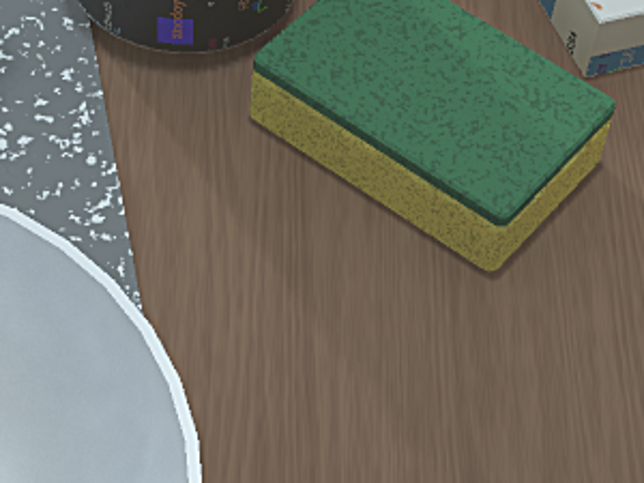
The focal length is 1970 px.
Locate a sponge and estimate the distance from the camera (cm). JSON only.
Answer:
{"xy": [430, 110], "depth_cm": 57.6}

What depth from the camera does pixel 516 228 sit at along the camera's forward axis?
56.7 cm

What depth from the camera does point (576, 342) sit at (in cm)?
56.4

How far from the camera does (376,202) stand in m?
0.59

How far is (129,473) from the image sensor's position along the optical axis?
487 millimetres
